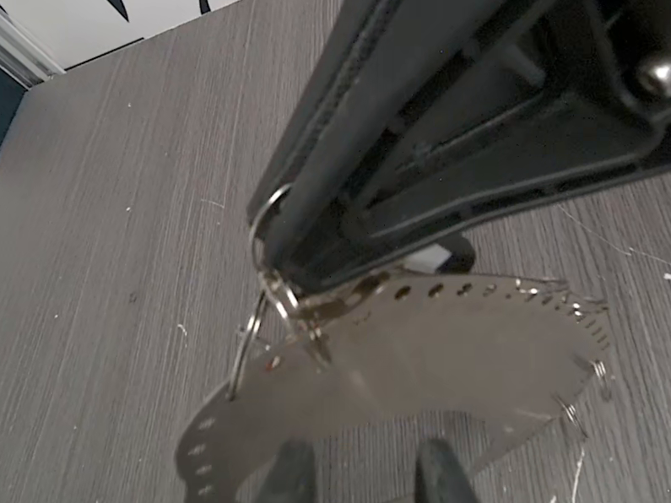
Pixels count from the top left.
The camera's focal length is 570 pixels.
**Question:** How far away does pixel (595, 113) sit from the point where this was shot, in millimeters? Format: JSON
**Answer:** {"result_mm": 94}

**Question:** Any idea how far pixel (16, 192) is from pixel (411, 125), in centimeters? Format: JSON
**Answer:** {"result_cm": 61.6}

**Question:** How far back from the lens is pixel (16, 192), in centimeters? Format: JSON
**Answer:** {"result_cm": 59.3}

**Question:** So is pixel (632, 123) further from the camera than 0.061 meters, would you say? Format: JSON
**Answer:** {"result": true}

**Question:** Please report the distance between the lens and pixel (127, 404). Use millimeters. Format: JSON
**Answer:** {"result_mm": 395}

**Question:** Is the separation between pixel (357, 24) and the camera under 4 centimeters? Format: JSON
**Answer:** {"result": false}

